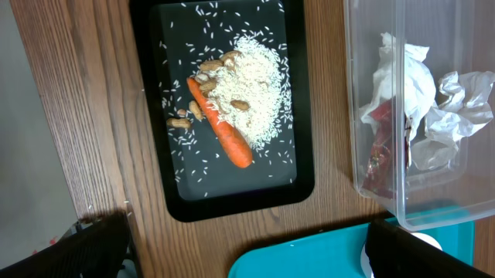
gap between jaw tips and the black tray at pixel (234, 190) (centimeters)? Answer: Approx. 25.4cm.
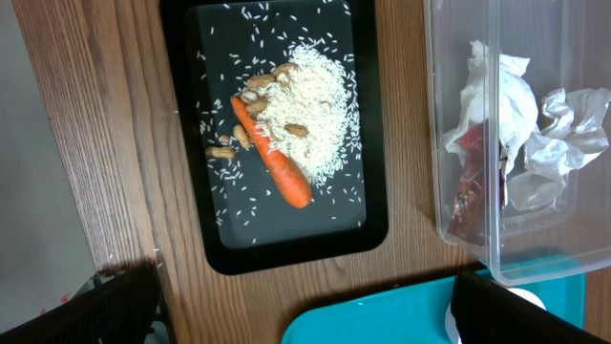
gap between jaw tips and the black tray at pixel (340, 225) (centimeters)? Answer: Approx. 26.4cm.
